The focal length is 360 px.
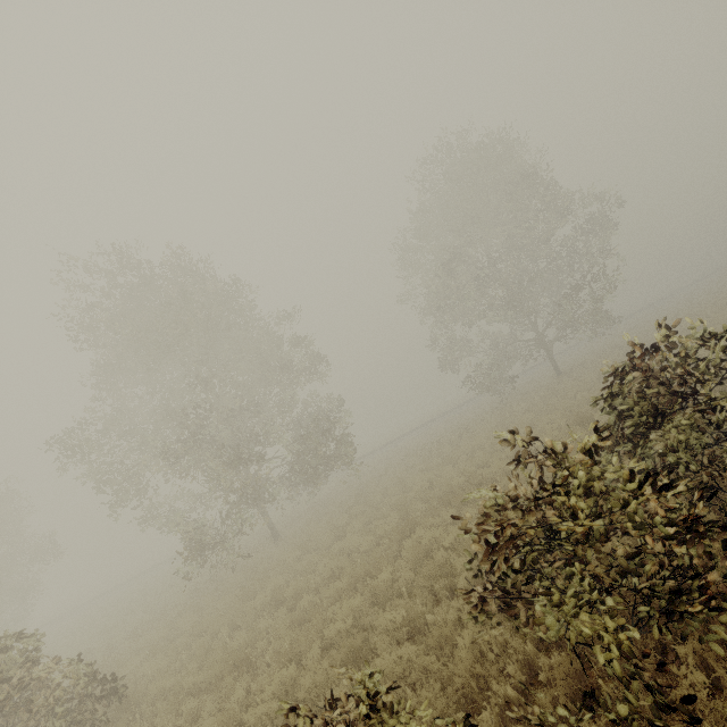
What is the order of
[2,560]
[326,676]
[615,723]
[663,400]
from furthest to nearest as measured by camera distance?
1. [2,560]
2. [326,676]
3. [663,400]
4. [615,723]

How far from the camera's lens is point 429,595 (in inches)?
287

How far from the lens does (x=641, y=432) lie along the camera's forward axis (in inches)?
246

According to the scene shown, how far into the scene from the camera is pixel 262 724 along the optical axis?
5898 mm

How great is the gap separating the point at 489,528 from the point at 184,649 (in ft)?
44.1

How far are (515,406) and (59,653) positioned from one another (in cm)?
2926

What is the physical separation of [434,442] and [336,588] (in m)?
15.9

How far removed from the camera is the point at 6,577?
24109 millimetres

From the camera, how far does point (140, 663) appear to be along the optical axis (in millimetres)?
11773

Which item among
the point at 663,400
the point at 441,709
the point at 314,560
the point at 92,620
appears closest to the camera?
the point at 441,709

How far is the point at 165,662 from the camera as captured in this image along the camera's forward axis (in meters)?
10.6

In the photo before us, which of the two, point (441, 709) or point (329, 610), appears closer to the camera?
point (441, 709)

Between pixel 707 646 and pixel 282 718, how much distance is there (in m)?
5.97

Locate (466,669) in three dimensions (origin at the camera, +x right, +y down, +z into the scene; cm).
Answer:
(131, 391, 464)

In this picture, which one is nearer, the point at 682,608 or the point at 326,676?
the point at 682,608

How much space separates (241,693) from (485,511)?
22.4 feet

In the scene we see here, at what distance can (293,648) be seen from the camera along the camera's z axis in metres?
7.54

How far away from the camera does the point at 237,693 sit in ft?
22.4

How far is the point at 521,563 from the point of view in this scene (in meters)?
3.60

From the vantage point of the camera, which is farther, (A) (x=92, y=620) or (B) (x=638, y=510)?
(A) (x=92, y=620)

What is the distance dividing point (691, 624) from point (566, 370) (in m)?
27.9
